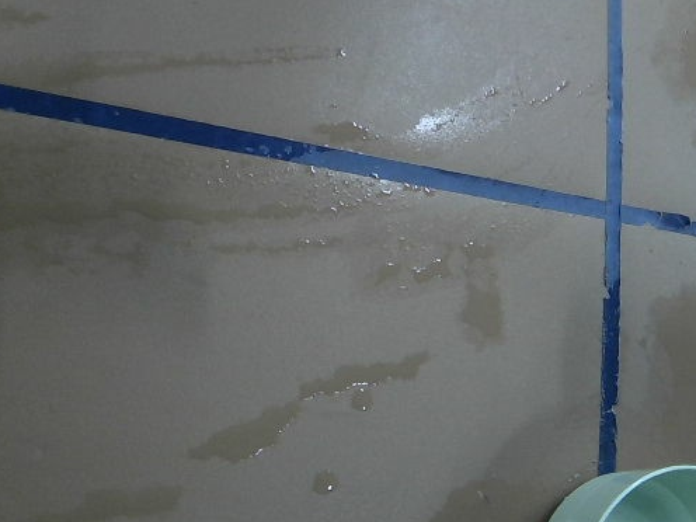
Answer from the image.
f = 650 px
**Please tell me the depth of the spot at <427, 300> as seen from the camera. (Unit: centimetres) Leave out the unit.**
30.3

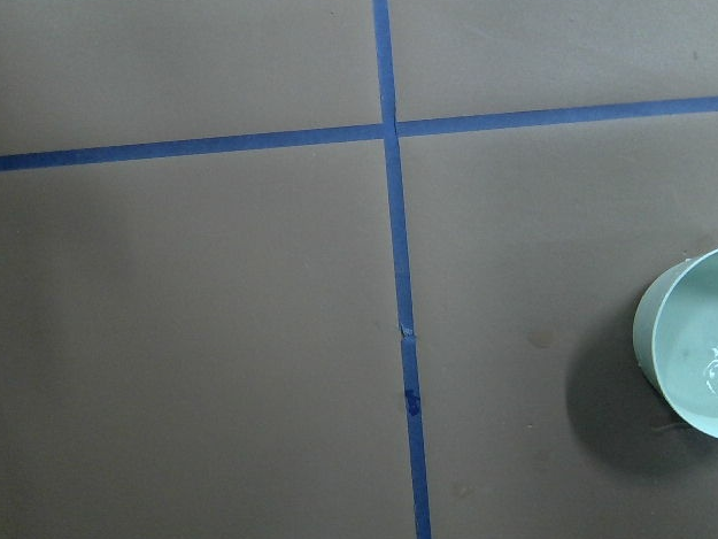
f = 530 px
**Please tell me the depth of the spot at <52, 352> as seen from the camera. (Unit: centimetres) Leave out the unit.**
34.6

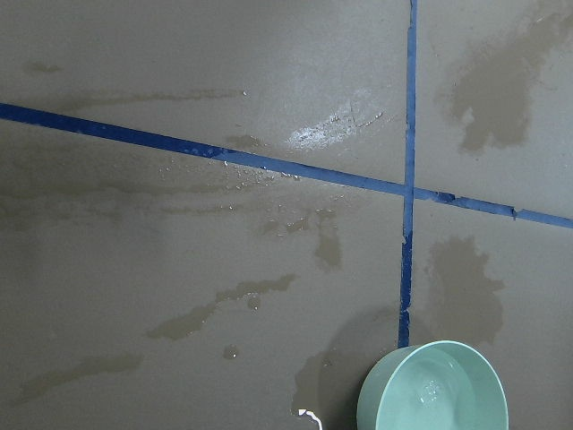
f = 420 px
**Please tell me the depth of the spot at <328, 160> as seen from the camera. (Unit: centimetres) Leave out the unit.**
34.1

